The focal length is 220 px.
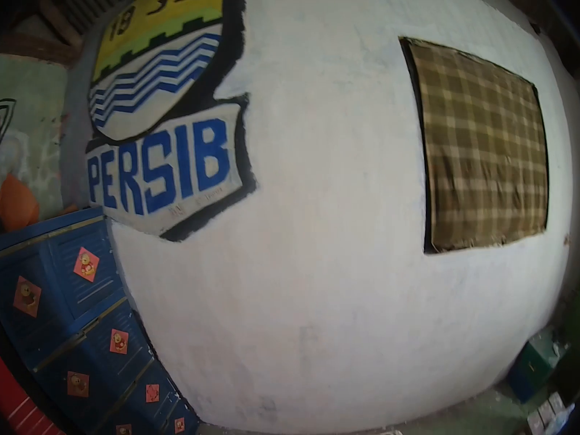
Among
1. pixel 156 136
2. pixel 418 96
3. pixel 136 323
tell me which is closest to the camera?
pixel 418 96

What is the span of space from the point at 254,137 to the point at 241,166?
0.10 m

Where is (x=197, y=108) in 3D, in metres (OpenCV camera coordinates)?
(-0.317, -0.383, 0.663)

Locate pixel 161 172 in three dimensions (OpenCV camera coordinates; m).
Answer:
(-0.471, -0.168, 0.716)

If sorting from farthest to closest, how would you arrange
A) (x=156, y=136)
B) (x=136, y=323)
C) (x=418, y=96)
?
(x=136, y=323) > (x=156, y=136) > (x=418, y=96)

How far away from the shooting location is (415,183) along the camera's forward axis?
636 millimetres

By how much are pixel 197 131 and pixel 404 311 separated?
100.7cm

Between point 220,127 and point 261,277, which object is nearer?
point 220,127

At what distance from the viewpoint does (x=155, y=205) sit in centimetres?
74.6

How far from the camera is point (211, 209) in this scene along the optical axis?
0.72 metres

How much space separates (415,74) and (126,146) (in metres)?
1.15

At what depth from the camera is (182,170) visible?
70.6 centimetres

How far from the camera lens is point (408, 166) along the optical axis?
63.1 centimetres

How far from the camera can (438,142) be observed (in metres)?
0.60

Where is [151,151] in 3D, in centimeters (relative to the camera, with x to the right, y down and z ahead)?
(-52.4, -25.6, 70.6)

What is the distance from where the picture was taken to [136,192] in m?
0.75

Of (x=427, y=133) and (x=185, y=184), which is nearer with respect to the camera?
(x=427, y=133)

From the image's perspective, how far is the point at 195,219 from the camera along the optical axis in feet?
2.40

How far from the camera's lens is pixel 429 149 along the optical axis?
0.61 m

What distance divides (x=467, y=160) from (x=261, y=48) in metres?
0.82

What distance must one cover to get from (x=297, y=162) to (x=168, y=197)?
47.9 cm

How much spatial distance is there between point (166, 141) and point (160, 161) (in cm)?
7.6
